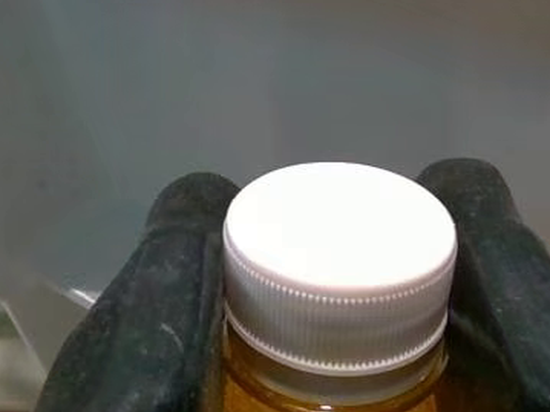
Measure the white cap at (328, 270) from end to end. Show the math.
Real size ≈ 2.6 cm
Opposite edges: (224, 270), (452, 270)
Size in the image = 452 - 224 = 228 px
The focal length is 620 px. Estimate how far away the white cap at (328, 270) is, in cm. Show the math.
Depth = focal length * real size / size in the image = 620 * 2.6 / 228 = 7.1 cm
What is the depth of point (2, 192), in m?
0.309
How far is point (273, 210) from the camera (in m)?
0.075
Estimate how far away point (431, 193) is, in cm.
8.5
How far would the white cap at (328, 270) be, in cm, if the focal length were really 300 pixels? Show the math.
Depth = focal length * real size / size in the image = 300 * 2.6 / 228 = 3.4 cm
